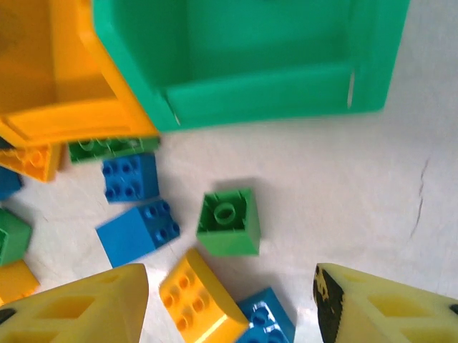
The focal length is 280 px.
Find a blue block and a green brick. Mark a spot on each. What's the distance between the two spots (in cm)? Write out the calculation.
Blue block: at (136, 234), depth ≈ 17.8 cm
Green brick: at (227, 230), depth ≈ 16.9 cm
Gap in the image plane ≈ 5.8 cm
Depth gap = 17.8 - 16.9 = 0.9 cm
Straight-line distance = √(gap in the image plane² + depth gap²) = √(5.8² + 0.9²) = 5.9 cm
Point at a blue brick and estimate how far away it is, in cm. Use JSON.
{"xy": [270, 325], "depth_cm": 16.7}
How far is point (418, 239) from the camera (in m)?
0.156
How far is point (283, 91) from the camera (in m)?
0.135
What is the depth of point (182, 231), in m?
0.203
